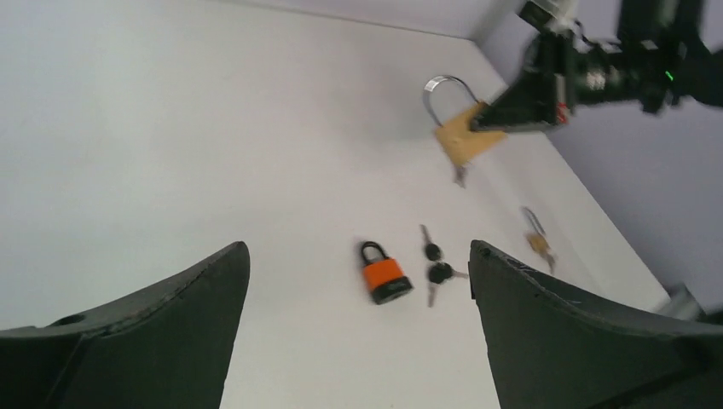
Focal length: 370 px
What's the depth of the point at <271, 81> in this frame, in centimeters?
51.7
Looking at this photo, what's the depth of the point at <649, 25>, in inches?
13.8
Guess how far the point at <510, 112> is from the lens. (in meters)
0.393
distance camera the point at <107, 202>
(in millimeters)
334
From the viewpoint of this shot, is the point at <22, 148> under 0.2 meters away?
no
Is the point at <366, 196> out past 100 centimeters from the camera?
no
